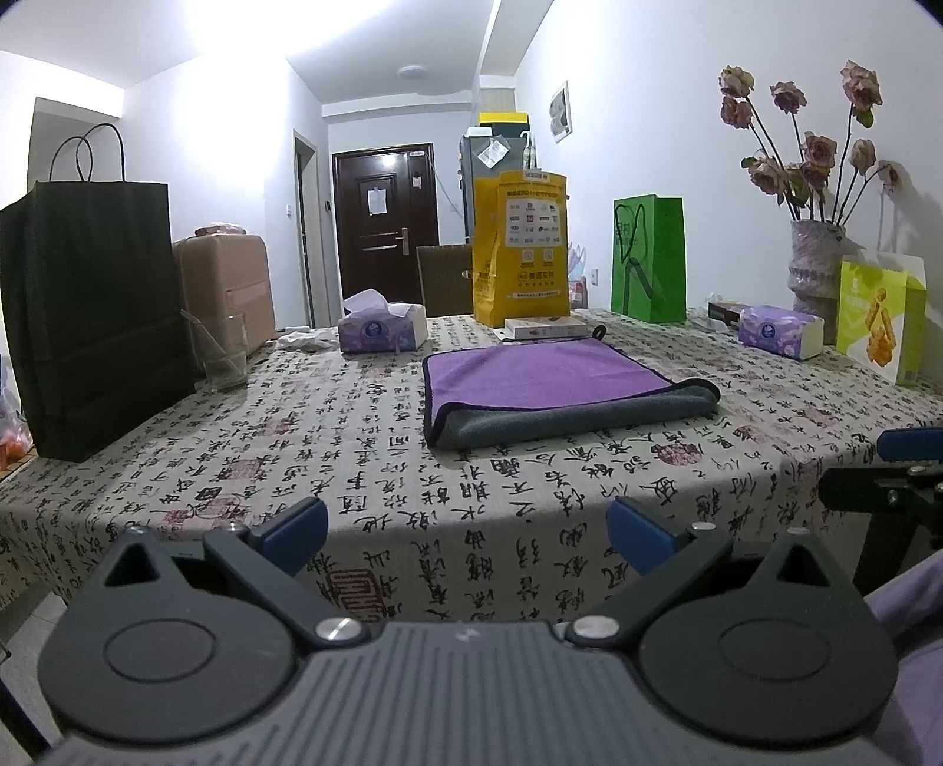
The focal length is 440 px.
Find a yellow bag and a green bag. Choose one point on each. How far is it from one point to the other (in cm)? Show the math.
Yellow bag: at (518, 246), depth: about 79.7 cm
Green bag: at (649, 291), depth: about 84.2 cm
Difference in the image plane: about 28.7 cm
Depth difference = 84.2 - 79.7 = 4.5 cm
Total distance = sqrt(difference in the image plane^2 + depth difference^2) = sqrt(28.7^2 + 4.5^2) = 29.1 cm
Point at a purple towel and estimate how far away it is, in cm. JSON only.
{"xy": [512, 392], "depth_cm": 49.2}
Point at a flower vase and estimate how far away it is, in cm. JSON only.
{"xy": [817, 243], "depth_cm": 59.9}
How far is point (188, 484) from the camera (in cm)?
32.2
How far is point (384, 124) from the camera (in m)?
4.321
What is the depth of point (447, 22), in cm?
246.6
